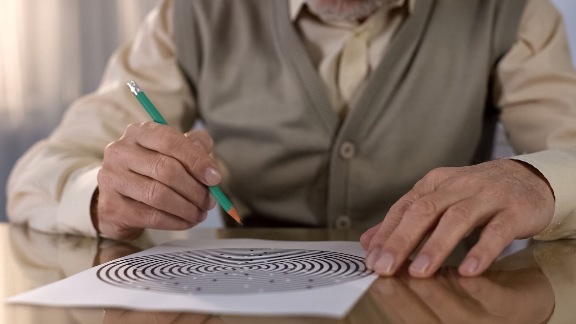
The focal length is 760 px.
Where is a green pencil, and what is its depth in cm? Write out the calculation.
Pixel: (162, 121)
Opposite edges: (129, 82), (241, 224)
Size in the image = sqrt((241 - 129)**2 + (224 - 82)**2) = 181 px
Actual size ~ 16.7 cm
Distance from the camera = focal length * actual size / size in the image = 760 * 16.7 / 181 = 70.1 cm
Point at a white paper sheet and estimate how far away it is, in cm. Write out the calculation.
Pixel: (221, 279)
Opposite edges: (11, 299), (371, 273)
Size in the image = sqrt((371 - 11)**2 + (299 - 273)**2) = 361 px
Actual size ~ 27.1 cm
Distance from the camera = focal length * actual size / size in the image = 760 * 27.1 / 361 = 57.1 cm
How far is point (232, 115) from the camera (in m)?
0.983
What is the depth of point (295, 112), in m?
0.944
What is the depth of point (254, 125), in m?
0.972
